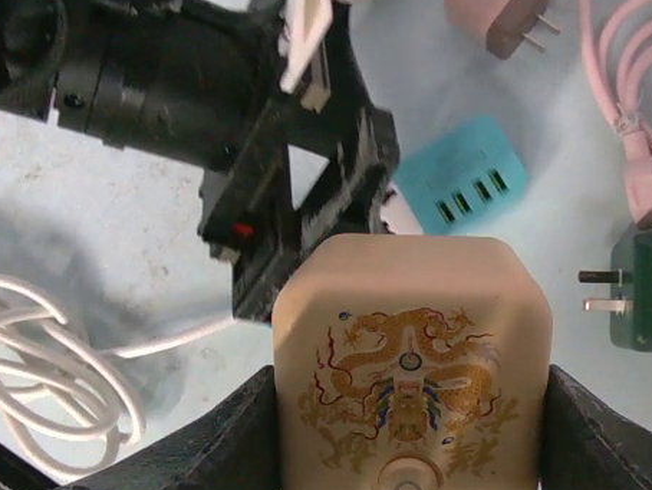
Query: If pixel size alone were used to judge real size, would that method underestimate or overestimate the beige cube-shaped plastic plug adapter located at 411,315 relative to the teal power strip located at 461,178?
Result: overestimate
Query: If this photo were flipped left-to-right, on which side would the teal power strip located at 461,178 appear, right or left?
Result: left
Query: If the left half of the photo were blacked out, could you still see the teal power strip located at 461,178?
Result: yes
